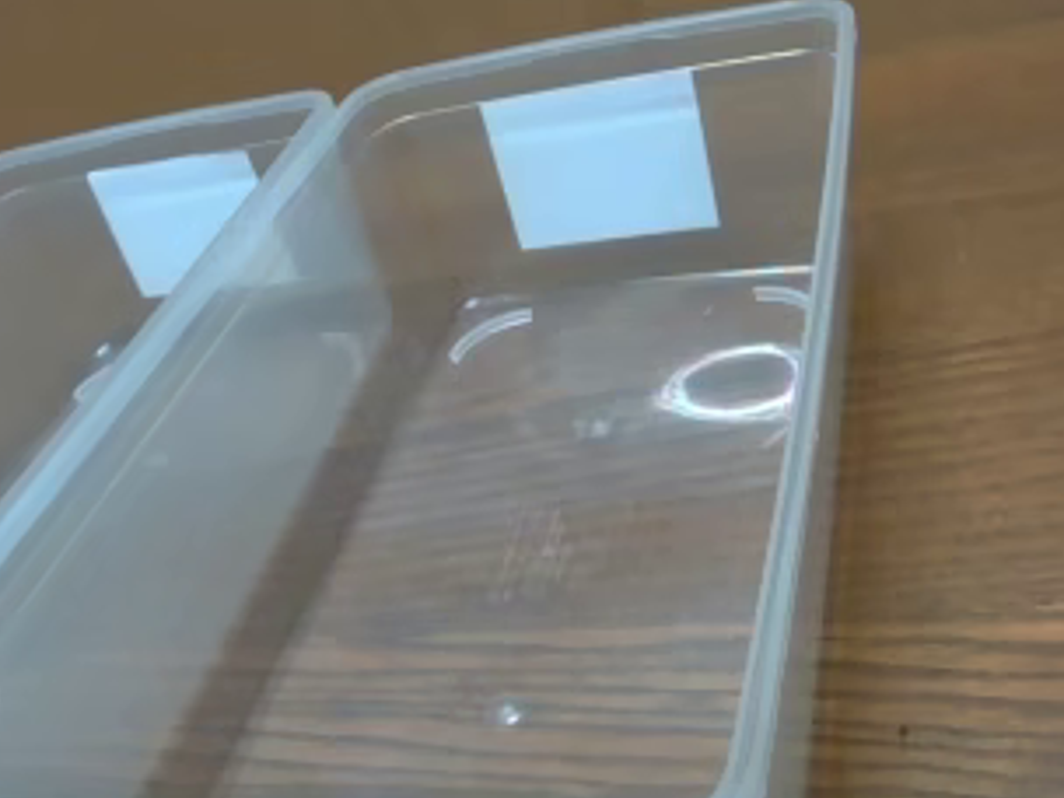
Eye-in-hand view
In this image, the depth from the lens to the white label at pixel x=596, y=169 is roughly forty-three centimetres.
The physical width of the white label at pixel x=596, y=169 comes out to eight centimetres.
